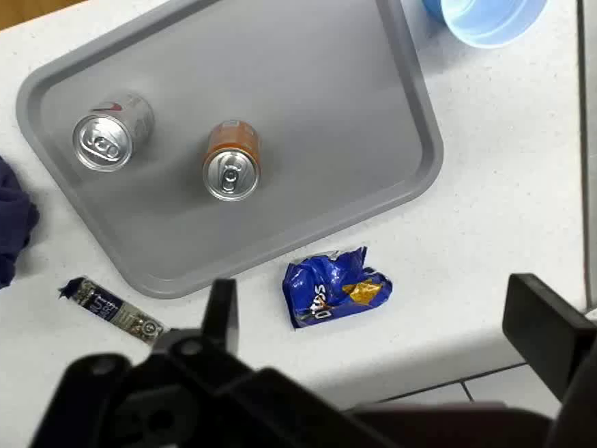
<question>would the can at pixel 114,130 be more than 2.6 centimetres across
(yes/no)</question>
<answer>Yes</answer>
<question>the can at pixel 114,130 vs the gray tray at pixel 296,65, which is further away</question>
<answer>gray tray</answer>
